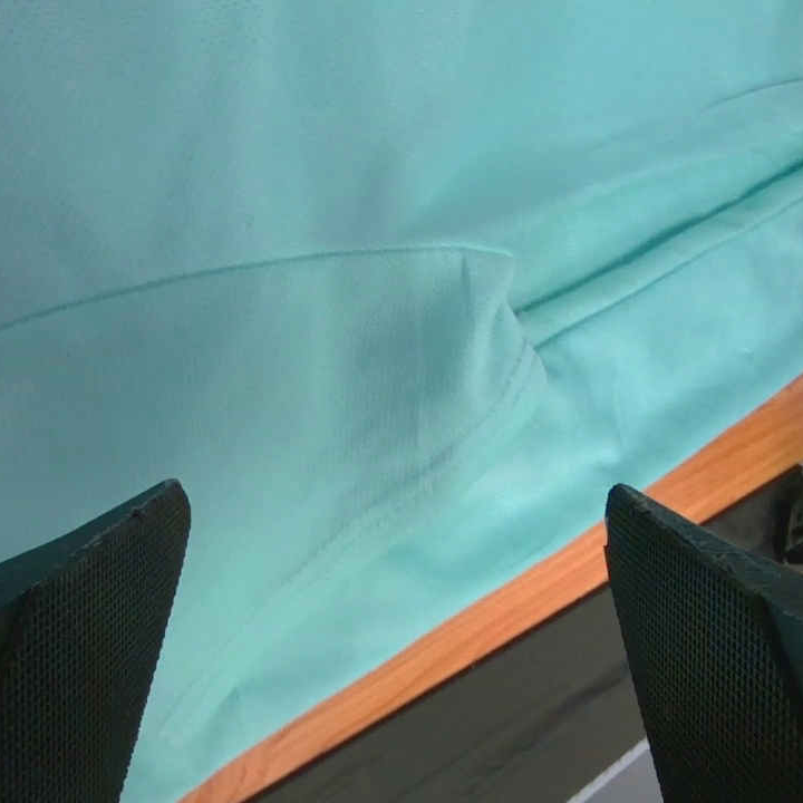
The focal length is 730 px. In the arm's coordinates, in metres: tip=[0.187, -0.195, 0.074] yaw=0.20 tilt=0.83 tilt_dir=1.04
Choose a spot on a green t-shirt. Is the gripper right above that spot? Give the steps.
Green t-shirt: pixel (226, 252)
Going straight down, the gripper lands at: (247, 414)
Gap right in the image ≈ -0.003 m
Gap up in the image ≈ 0.045 m
Image right, in the arm's axes = (cos(yaw), sin(yaw)) = (cos(0.20), sin(0.20)) = (0.980, 0.199)
Image up, in the arm's axes = (-sin(yaw), cos(yaw)) = (-0.199, 0.980)
Move = gap right × image right + gap up × image up = -0.003 × (0.980, 0.199) + 0.045 × (-0.199, 0.980) = (-0.012, 0.044) m
Target = tip + move = (0.187, -0.195) + (-0.012, 0.044) = (0.175, -0.151) m
Distance to move = √((-0.012)² + 0.044²) = 0.046 m
Lined up (within 0.02 m)? 0.046 ≥ 0.02, so no
